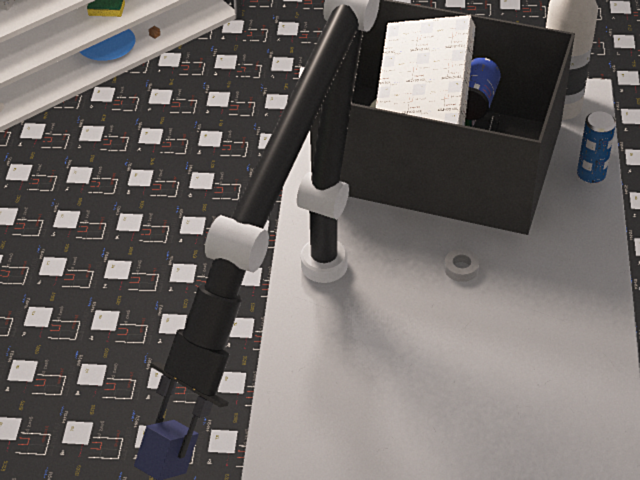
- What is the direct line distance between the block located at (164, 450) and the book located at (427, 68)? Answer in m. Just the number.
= 0.88
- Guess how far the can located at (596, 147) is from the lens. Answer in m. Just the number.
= 2.41
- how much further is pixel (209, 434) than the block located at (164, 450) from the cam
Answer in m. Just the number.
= 1.17
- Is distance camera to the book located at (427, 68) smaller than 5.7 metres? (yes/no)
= Yes
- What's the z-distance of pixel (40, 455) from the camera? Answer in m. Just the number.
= 3.01
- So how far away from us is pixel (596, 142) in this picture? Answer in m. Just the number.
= 2.40
